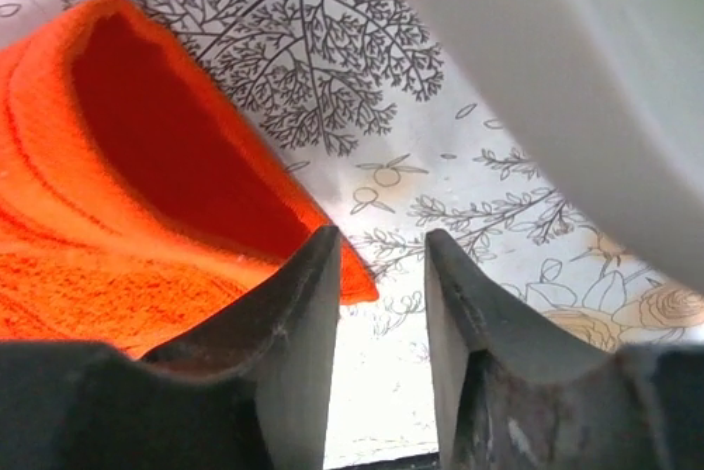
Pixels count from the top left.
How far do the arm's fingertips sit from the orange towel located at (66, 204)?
Roughly 6.9 cm.
